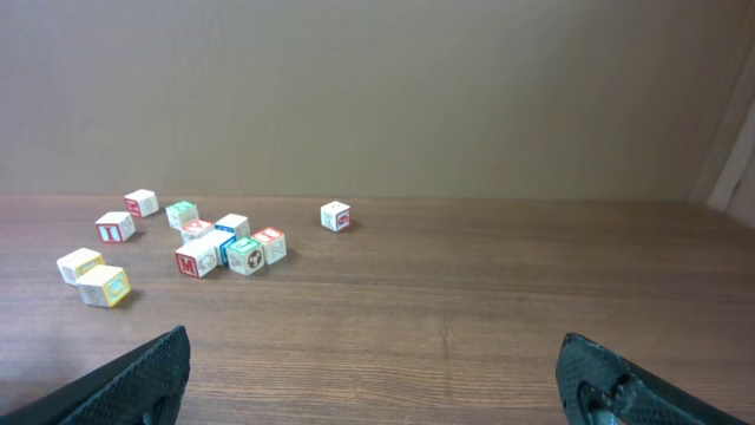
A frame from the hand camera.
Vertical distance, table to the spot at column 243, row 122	12.0cm
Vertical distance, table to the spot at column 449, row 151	7.6cm
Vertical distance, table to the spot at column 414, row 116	13.1cm
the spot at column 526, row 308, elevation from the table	0.0cm
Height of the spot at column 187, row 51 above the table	22.2cm
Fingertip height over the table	18.5cm
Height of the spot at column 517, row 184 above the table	2.2cm
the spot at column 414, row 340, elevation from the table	0.0cm
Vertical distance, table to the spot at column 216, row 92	16.4cm
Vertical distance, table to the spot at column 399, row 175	3.5cm
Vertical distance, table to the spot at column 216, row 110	13.8cm
